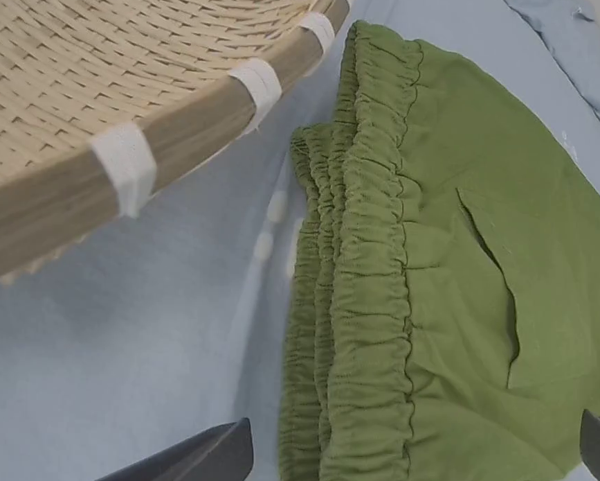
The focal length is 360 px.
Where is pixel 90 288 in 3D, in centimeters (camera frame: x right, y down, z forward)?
(-7.0, 1.5, 11.6)

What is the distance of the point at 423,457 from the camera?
0.354ft

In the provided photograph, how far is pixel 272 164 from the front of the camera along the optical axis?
15.6cm

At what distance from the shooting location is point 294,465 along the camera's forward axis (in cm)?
11.5

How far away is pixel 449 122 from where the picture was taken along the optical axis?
0.161m

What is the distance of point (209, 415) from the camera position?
0.119 meters

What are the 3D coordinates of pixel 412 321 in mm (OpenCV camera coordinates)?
(38, 29, 120)

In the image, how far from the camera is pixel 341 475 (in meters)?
0.100

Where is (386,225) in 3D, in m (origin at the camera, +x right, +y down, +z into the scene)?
(0.030, -0.005, 0.126)

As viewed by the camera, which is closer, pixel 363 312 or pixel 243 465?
pixel 243 465

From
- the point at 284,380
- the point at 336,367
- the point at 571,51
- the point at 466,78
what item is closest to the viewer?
the point at 336,367

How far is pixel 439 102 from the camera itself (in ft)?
0.507

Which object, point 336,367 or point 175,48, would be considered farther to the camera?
point 175,48

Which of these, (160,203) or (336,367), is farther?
(160,203)

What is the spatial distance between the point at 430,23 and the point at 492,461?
323 millimetres

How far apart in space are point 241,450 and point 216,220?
0.081m

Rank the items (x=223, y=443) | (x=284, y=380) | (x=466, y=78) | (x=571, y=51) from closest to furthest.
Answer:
(x=223, y=443) < (x=284, y=380) < (x=466, y=78) < (x=571, y=51)

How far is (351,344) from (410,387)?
26 millimetres

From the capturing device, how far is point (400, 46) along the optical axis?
0.141 metres

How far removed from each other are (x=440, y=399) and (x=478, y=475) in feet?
0.132

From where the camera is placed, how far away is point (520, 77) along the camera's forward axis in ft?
1.130

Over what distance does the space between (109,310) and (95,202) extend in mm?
75

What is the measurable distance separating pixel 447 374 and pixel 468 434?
2.6 centimetres
